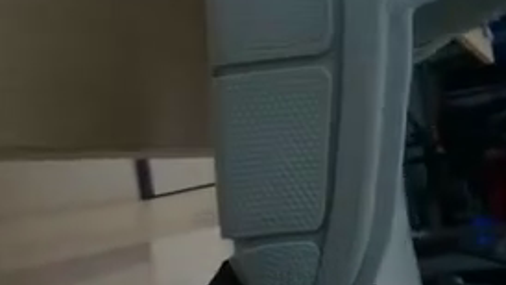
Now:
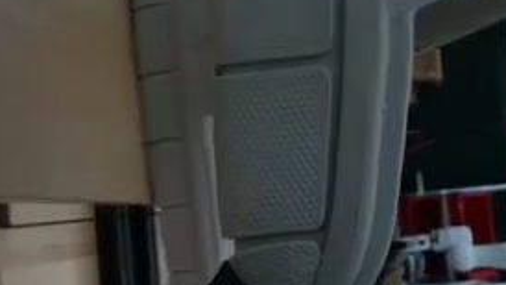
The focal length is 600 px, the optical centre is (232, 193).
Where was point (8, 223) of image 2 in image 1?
[152, 192]
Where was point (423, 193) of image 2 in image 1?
out of view
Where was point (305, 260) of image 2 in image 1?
moved
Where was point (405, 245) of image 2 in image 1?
out of view
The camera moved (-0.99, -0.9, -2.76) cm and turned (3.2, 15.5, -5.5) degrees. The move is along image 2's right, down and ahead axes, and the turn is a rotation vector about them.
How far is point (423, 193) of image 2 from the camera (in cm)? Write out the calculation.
Match in image 1: out of view, so can't triangulate
Depth ≈ 414.9 cm
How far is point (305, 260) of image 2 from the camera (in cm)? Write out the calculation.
Match in image 1: it moved, so can't triangulate
Depth ≈ 8.8 cm
